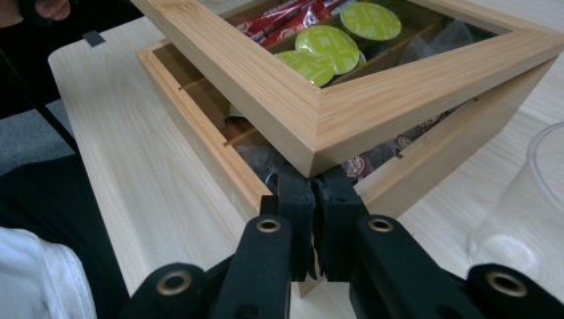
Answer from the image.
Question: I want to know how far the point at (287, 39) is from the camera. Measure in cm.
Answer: 23.5 centimetres

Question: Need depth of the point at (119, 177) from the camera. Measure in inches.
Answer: 10.2 inches

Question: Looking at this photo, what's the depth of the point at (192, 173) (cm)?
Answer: 25.5 centimetres

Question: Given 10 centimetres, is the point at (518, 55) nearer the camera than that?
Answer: No

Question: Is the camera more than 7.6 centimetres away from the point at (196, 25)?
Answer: Yes

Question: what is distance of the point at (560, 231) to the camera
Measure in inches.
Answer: 4.7 inches

